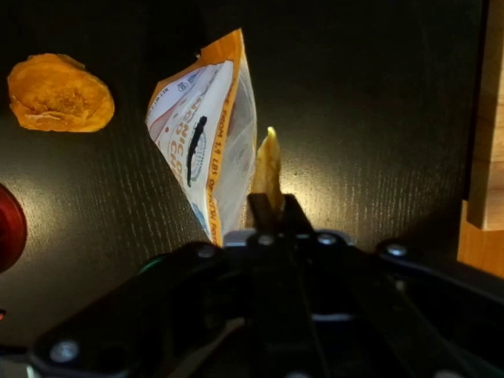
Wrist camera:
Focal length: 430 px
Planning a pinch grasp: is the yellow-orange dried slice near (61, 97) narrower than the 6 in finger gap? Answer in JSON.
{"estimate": true}
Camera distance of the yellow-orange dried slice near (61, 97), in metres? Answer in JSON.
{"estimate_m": 0.403}
